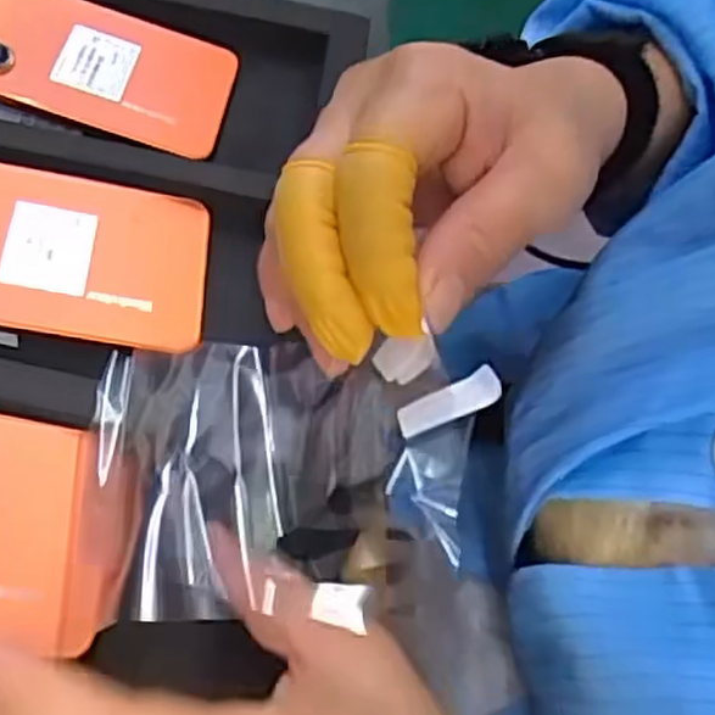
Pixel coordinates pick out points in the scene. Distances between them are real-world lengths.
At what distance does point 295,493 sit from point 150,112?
217 millimetres

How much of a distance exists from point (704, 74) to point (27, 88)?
0.911ft

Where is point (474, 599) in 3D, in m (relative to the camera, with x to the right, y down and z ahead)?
(0.042, 0.095, 0.383)

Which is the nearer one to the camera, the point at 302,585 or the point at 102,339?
the point at 302,585

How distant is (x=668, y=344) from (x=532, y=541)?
0.252ft

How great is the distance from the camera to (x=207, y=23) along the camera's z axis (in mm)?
418

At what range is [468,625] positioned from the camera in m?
0.38

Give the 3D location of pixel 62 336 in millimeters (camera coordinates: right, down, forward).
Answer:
(-118, -8, 327)

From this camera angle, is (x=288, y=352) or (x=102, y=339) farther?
(x=102, y=339)

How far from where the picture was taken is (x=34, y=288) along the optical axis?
32.9cm

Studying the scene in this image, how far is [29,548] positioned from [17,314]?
0.09m

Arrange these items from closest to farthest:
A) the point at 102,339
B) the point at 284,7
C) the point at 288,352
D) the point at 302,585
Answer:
the point at 302,585, the point at 288,352, the point at 102,339, the point at 284,7

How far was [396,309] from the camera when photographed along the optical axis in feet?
0.79

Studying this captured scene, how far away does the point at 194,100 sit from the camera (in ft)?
1.30

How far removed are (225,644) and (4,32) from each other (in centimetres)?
29.4

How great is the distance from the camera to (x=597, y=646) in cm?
25.7

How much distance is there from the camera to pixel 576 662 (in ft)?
0.86

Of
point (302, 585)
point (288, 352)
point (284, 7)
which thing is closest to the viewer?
point (302, 585)

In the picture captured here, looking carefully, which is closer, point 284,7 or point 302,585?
point 302,585

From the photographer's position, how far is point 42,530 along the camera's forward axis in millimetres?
295

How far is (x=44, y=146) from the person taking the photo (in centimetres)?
35.4

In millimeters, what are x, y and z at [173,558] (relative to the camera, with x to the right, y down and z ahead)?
(-58, 60, 264)

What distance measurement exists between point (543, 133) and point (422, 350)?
2.87 inches
